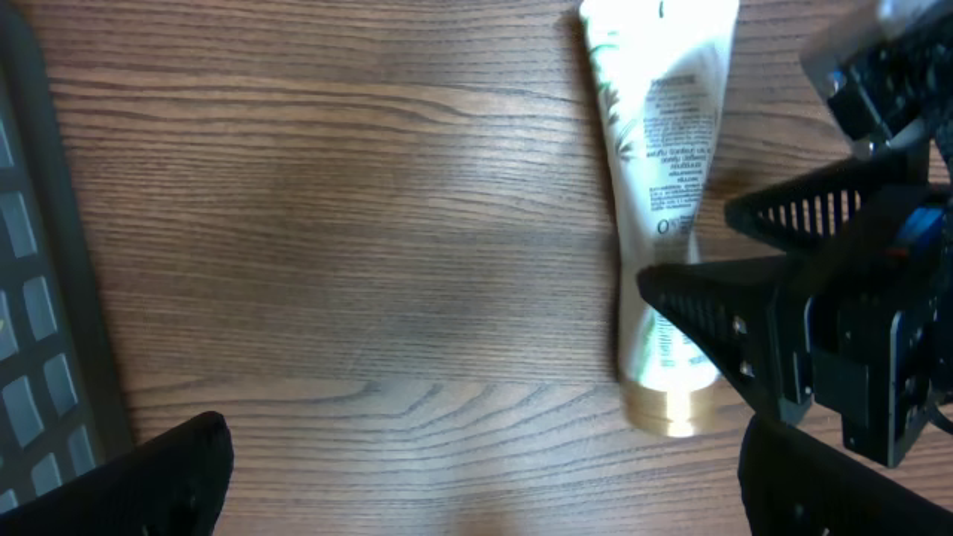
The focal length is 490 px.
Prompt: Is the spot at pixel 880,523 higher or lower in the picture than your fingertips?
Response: lower

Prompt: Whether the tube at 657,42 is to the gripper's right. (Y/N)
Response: Y

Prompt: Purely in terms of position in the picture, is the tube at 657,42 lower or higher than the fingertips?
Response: higher

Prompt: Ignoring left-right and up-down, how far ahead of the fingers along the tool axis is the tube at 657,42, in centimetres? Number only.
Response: 17.4

